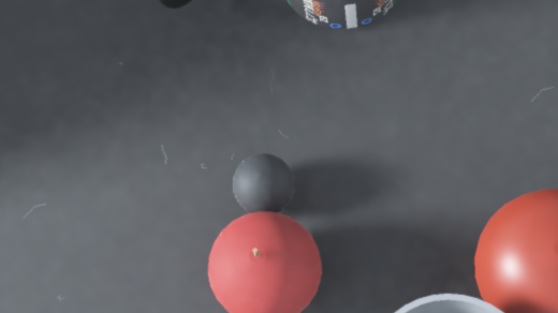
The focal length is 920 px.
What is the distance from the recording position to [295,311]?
0.505 meters

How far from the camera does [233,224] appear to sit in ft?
1.682

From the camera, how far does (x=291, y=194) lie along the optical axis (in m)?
0.543

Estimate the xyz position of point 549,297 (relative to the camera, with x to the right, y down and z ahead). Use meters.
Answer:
(0.135, 0.070, 0.457)

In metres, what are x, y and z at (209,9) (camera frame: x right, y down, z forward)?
(-0.046, -0.099, 0.618)

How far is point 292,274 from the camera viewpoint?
0.493 meters

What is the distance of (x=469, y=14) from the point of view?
59.3cm

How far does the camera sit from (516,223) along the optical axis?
473mm

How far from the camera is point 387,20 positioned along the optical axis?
0.599 meters

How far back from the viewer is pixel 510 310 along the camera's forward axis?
472 mm

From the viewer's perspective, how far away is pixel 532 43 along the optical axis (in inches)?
22.88

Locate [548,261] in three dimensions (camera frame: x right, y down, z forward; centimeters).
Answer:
(13.4, 5.2, 45.8)
